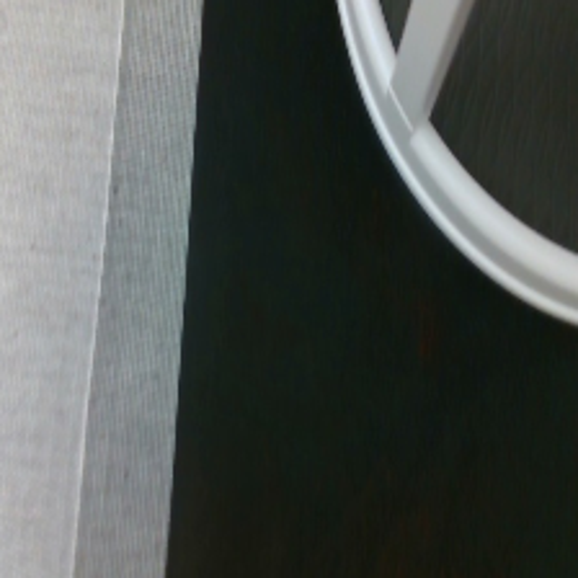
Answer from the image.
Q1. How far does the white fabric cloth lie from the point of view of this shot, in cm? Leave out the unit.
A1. 33

